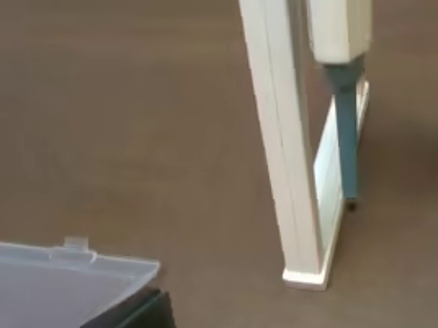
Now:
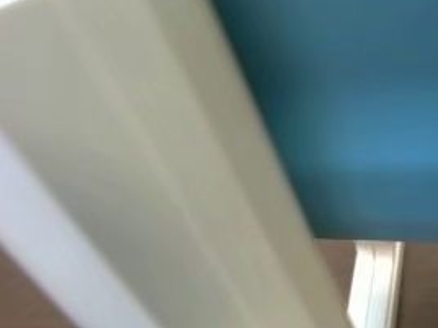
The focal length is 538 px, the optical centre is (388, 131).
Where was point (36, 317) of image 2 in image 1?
[60, 131]
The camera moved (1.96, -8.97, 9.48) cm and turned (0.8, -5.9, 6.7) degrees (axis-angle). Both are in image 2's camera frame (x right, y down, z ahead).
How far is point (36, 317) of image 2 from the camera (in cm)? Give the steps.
In image 1: (60, 131)
Lens distortion: small
Without the rotation = (60, 131) rotated by (-0.8, 5.9, -6.7) degrees = (134, 171)
Shift in y = 171 − 317 = -146 px
Pixels from centre = 171 − 131 = 40 px
Depth = (focal length × move down − pixels from centre × move ahead) / shift = (538 × (-8.97) − 40 × 9.48) / (-146) = (-4825.86 − 379.2) / (-146) = -5205.06 / (-146) = 35.7 cm
